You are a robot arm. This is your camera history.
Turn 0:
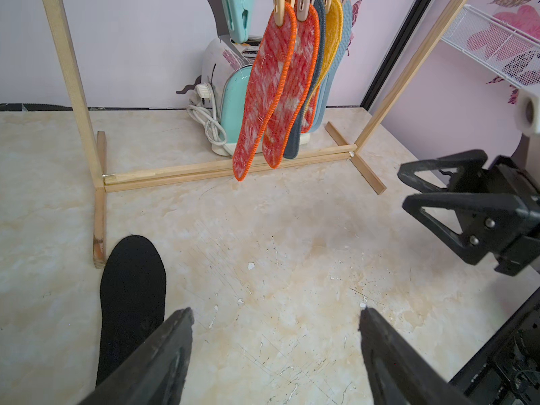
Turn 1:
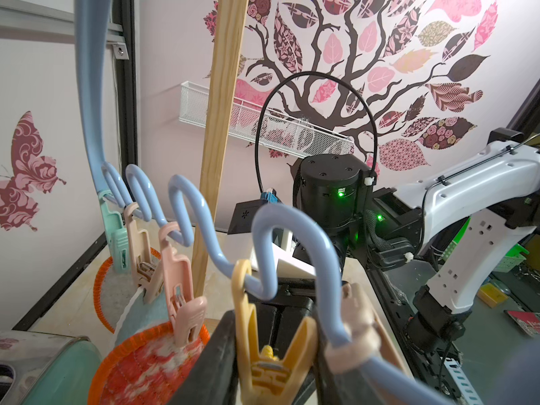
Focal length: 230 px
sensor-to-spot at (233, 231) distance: 16.3 centimetres
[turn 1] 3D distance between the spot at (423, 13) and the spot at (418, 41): 5.3 centimetres
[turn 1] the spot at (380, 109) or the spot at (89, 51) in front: the spot at (89, 51)
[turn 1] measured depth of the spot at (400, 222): 25.6 centimetres
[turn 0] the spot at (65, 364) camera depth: 26.2 centimetres
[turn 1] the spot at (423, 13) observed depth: 49.9 centimetres
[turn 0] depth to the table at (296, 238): 44.1 centimetres
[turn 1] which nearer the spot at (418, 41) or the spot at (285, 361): the spot at (285, 361)
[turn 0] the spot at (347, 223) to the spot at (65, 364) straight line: 48.3 centimetres
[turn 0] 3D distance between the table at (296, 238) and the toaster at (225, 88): 29.8 centimetres
